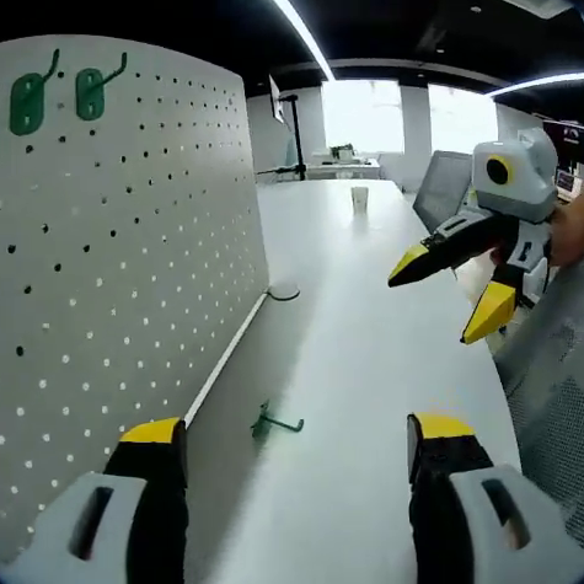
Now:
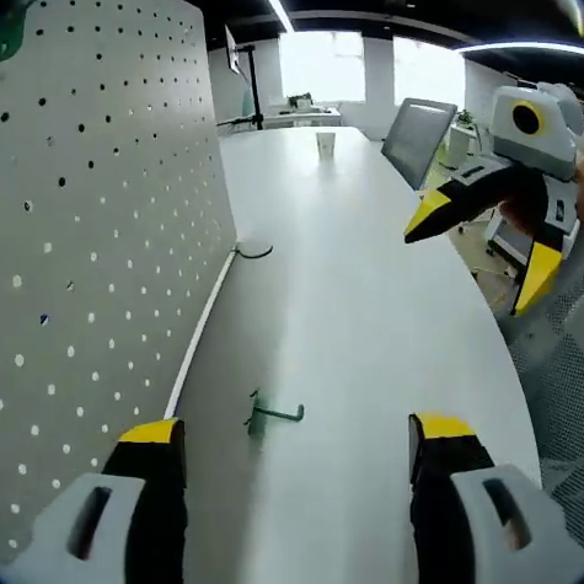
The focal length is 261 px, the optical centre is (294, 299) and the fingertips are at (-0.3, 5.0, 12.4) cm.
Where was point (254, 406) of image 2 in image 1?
[261, 414]
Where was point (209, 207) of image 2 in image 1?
[246, 253]
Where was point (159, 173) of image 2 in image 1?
[205, 221]
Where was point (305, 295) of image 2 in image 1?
[322, 333]
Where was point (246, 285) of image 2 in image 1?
[272, 323]
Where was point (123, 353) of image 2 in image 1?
[148, 373]
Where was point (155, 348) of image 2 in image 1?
[177, 373]
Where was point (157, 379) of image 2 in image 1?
[176, 400]
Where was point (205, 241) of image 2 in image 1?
[241, 281]
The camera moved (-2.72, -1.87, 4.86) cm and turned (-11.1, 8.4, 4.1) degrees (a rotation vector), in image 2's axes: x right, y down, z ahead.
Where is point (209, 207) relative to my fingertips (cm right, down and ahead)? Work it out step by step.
In image 1: (246, 253)
Lens distortion: too large to triangulate
Depth ≈ 28.7 cm
Right of the camera ≈ -10.2 cm
Down from the camera ≈ -11.1 cm
From the fingertips = (right, down, depth) − fingertips = (-10.2, -11.1, 28.7) − (-0.3, 5.0, 12.4) = (-9.9, -16.1, 16.3) cm
Between the fingers? no
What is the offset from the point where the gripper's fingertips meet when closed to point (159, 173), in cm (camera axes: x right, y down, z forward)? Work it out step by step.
In image 1: (205, 221)
Lens distortion: too large to triangulate
Depth ≈ 17.8 cm
Right of the camera ≈ -11.3 cm
Down from the camera ≈ -10.5 cm
From the fingertips = (right, down, depth) − fingertips = (-11.3, -10.5, 17.8) − (-0.3, 5.0, 12.4) = (-11.0, -15.5, 5.4) cm
Between the fingers? no
